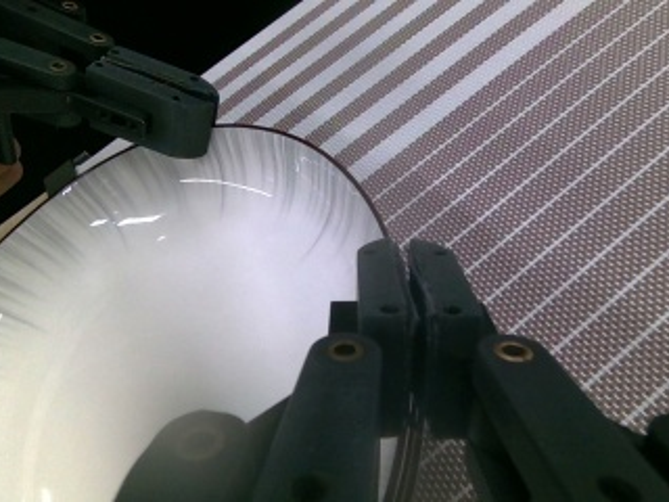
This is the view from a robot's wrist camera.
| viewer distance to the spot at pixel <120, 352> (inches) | 7 |
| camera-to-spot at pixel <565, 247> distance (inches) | 6 |
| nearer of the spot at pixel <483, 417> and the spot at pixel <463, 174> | spot at pixel <483, 417> |
